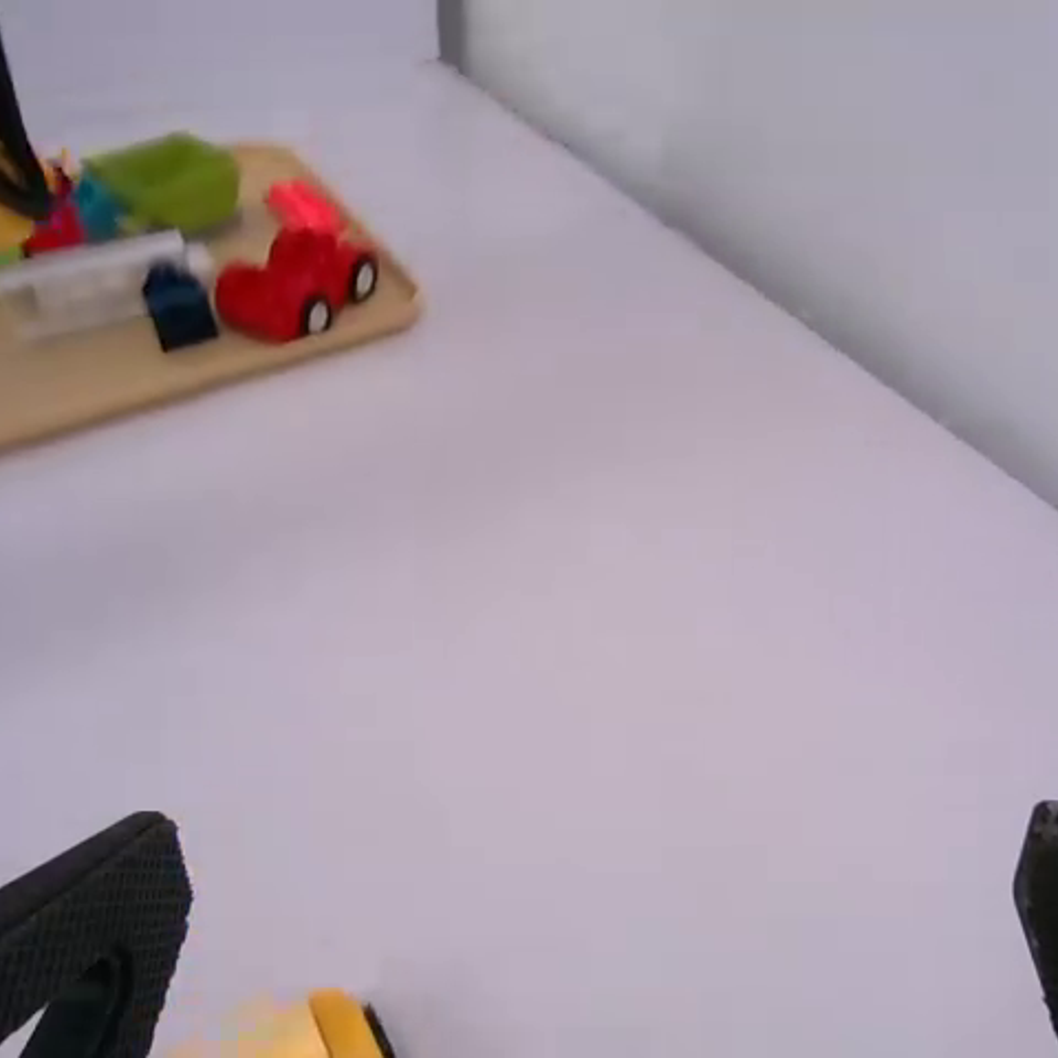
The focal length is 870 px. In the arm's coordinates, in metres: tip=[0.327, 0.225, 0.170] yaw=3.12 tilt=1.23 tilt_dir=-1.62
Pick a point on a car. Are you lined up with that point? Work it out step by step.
Car: at (285, 298)
Where the gripper would land, going straight down: below the image
Error right in the image ≈ -0.159 m
Error up in the image ≈ 0.387 m
Image right, in the arm's axes = (cos(yaw), sin(yaw)) = (cos(3.12), sin(3.12)) = (-1.000, 0.022)
Image up, in the arm's axes = (-sin(yaw), cos(yaw)) = (-0.022, -1.000)
Move = error right × image right + error up × image up = -0.159 × (-1.000, 0.022) + 0.387 × (-0.022, -1.000) = (0.150, -0.390) m
Target = tip + move = (0.327, 0.225) + (0.150, -0.390) = (0.477, -0.165) m
Distance to move = √(0.150² + (-0.390)²) = 0.418 m
Lined up (within 0.02 m)? 0.418 ≥ 0.02, so no
